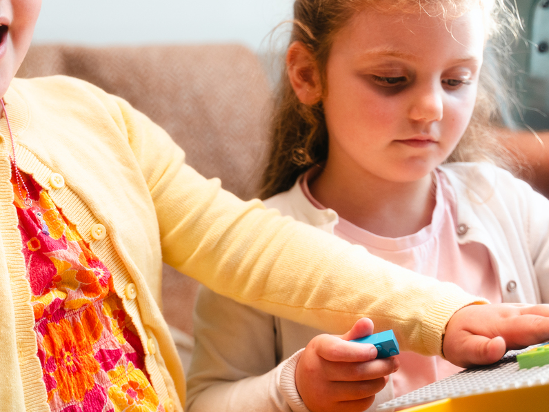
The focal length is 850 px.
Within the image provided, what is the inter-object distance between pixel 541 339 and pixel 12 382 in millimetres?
403

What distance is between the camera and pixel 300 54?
40.4 inches

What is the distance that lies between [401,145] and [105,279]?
37cm

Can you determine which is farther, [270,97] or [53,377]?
[270,97]

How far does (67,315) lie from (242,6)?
56.5 inches

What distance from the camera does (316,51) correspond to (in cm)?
100

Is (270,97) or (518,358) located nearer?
(518,358)

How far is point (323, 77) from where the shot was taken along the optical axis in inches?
39.2

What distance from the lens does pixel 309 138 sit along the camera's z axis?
1.08 m

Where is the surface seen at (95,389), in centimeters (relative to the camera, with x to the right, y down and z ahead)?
(-15, 15, 71)

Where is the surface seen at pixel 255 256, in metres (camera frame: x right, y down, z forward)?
(-0.02, 0.05, 0.82)

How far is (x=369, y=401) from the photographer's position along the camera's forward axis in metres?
0.72

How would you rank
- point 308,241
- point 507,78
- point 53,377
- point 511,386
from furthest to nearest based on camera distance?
point 507,78, point 308,241, point 53,377, point 511,386

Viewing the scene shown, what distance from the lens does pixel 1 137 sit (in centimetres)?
71

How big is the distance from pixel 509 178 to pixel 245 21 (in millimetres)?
1105

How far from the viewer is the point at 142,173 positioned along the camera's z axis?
83cm

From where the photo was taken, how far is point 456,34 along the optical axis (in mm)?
900

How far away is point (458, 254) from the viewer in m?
0.99

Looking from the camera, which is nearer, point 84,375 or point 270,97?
point 84,375

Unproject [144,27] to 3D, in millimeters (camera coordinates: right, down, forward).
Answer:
(-288, -395, 1856)

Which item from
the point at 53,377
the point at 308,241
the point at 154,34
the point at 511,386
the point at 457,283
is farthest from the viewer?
the point at 154,34

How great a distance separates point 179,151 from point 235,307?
178mm

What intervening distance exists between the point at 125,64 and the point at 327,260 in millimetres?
827
